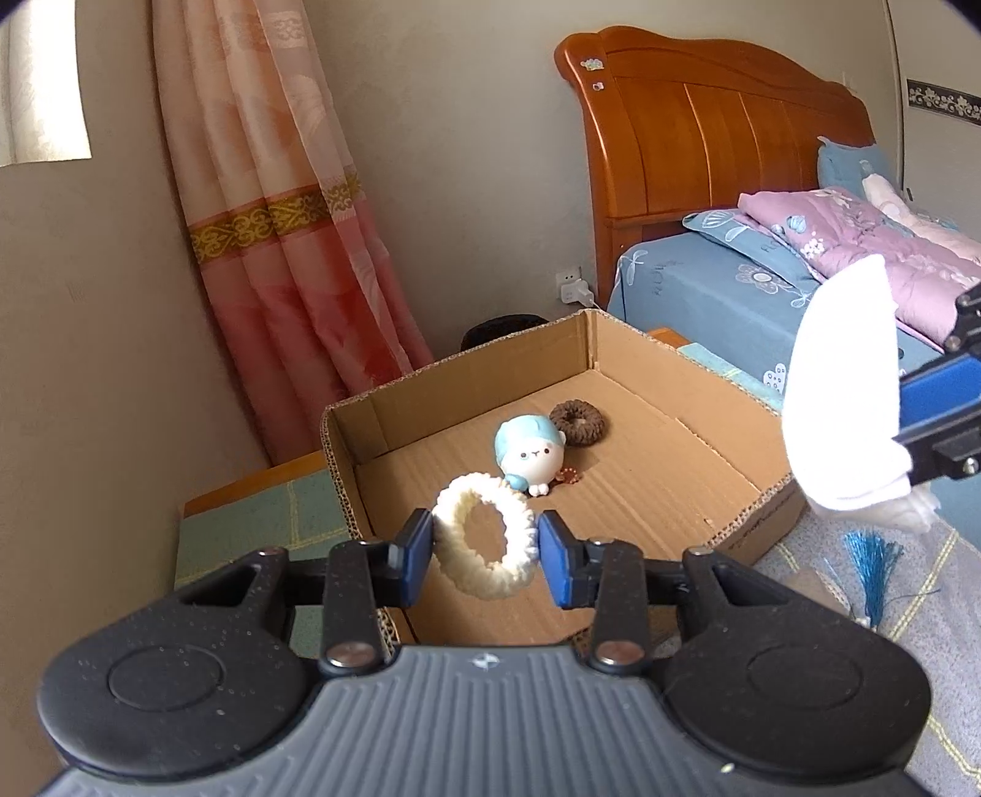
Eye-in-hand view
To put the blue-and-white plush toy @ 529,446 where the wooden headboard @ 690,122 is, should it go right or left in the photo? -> right
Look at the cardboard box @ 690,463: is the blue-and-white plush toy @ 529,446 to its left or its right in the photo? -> left
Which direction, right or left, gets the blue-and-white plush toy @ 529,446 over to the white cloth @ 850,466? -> right
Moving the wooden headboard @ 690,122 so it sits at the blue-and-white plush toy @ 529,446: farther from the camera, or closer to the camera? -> closer
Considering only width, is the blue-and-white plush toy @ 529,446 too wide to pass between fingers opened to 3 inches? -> Nope.
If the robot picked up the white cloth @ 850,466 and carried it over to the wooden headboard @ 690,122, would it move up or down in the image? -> up
